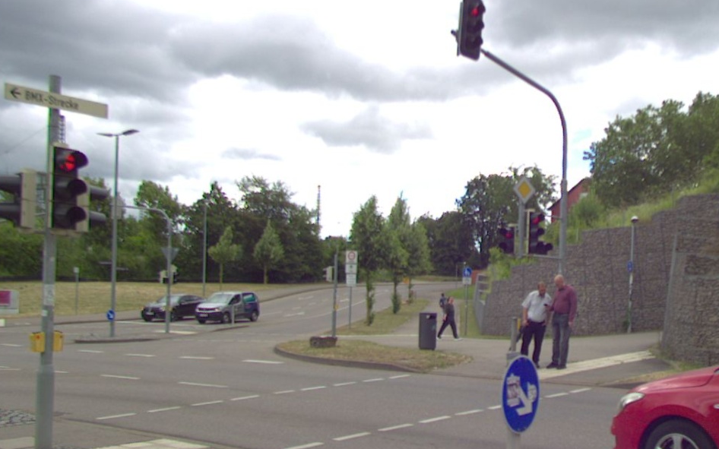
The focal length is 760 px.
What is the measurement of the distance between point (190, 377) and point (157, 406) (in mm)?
3960

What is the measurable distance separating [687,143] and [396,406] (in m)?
67.9

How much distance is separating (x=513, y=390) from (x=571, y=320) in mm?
3489

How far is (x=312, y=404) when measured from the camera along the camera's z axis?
10.7 m

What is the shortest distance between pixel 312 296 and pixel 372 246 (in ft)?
137

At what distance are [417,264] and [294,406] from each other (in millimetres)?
43695

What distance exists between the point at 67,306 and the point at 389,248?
27.0 meters

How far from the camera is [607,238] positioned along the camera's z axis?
26.6m

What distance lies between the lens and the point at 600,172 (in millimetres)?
72733

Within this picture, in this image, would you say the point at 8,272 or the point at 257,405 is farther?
the point at 8,272

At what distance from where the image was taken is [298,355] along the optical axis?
63.9ft

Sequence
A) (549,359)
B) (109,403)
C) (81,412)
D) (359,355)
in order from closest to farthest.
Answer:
(81,412)
(109,403)
(549,359)
(359,355)

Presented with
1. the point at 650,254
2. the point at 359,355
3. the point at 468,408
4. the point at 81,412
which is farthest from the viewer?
the point at 650,254

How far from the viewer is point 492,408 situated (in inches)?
388

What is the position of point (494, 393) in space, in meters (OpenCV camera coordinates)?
(2.06, 2.48, 11.22)

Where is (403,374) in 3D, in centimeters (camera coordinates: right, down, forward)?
(87, 281, 1452)

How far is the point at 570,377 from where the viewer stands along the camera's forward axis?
12.8 metres

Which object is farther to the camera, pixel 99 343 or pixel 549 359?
pixel 99 343

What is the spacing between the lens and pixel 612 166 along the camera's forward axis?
227 feet

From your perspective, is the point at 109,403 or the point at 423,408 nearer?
the point at 423,408

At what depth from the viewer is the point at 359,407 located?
10.2 metres

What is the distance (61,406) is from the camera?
37.8 feet

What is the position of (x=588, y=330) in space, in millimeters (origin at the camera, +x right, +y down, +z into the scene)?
(8242, 3655, 26304)
